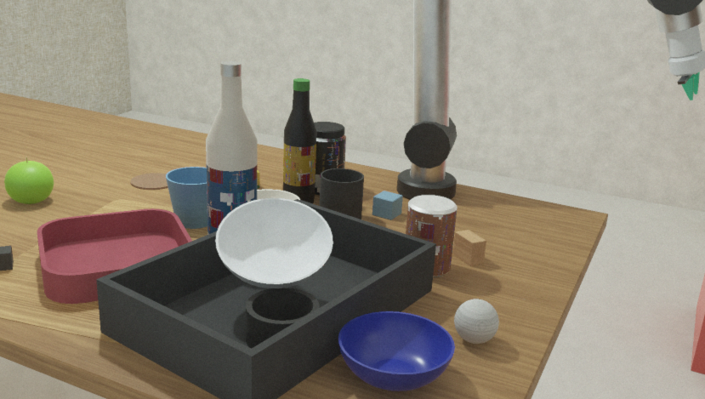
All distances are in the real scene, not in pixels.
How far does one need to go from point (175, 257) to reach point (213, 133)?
19.6cm

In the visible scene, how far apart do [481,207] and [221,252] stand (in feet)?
2.02

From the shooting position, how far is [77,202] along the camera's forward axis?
1.32m

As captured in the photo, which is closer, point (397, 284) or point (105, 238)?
point (397, 284)

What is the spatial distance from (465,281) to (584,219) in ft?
1.26

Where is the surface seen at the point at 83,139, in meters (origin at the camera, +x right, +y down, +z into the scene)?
(-0.617, -0.137, 1.682)

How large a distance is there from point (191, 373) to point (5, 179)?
65.9 cm

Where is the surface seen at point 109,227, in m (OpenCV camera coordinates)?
(-0.391, 0.045, 1.179)

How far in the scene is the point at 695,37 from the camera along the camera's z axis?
3.995ft

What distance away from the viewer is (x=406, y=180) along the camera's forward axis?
1.42 meters

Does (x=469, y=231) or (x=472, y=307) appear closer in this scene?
(x=472, y=307)

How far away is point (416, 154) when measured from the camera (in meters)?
1.39

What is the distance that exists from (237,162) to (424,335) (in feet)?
1.24

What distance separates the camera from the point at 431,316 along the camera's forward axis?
100.6cm

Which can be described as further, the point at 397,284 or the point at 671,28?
the point at 671,28

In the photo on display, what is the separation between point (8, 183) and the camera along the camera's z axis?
1272mm

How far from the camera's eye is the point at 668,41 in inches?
48.90

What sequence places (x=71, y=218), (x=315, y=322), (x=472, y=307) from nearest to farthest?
(x=315, y=322) → (x=472, y=307) → (x=71, y=218)

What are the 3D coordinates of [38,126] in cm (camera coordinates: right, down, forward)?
(-75.6, -17.6, 176.6)

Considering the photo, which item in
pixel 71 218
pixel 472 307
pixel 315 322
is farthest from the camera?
pixel 71 218

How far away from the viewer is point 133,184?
4.649 ft

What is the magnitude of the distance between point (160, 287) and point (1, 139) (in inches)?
35.38

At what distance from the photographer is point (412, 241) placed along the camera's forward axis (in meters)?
1.06
